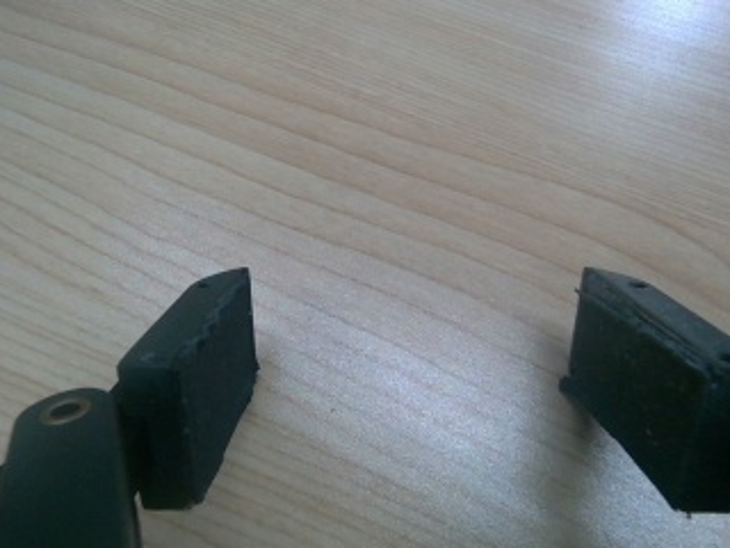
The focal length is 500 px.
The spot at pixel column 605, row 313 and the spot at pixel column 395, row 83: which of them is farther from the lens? The spot at pixel column 395, row 83.
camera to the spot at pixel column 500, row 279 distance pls 4.6 inches.
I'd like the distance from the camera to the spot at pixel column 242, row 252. 4.8 inches.
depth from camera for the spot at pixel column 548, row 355 4.2 inches.
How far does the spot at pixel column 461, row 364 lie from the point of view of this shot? 4.2 inches.
